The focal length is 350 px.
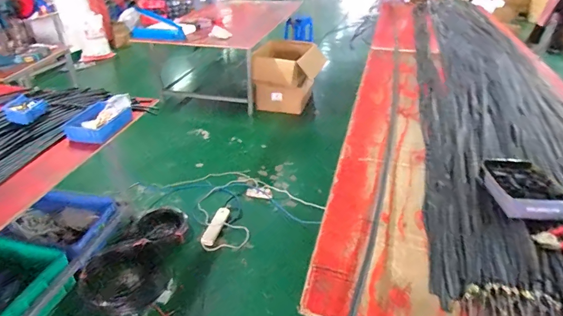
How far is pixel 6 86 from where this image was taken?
2246 mm

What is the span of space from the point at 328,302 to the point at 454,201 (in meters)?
0.605

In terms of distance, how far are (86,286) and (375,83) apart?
76.69 inches

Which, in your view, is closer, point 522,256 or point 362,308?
point 362,308

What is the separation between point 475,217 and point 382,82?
47.62 inches

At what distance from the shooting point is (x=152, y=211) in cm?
223.8

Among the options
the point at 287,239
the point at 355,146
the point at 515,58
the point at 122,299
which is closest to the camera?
the point at 355,146

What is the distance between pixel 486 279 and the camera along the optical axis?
0.976 metres

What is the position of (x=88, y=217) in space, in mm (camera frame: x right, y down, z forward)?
(-1133, 349, 2059)

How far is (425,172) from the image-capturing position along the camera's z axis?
56.03 inches

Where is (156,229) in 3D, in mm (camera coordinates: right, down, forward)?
(-733, 415, 2066)

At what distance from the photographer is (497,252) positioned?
1.045 metres

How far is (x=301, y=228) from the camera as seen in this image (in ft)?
7.239

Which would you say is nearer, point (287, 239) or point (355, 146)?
point (355, 146)

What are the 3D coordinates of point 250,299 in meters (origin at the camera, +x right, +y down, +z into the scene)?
(-0.166, 0.738, 1.887)

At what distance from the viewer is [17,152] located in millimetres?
1585

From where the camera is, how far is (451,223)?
1.167 metres

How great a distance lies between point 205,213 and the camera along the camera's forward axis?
7.599 ft

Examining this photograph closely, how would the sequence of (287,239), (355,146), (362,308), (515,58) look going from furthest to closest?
(515,58), (287,239), (355,146), (362,308)

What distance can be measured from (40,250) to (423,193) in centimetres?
188.2

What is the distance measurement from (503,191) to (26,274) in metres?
2.147

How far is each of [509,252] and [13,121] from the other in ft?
6.956

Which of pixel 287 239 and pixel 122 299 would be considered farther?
pixel 287 239
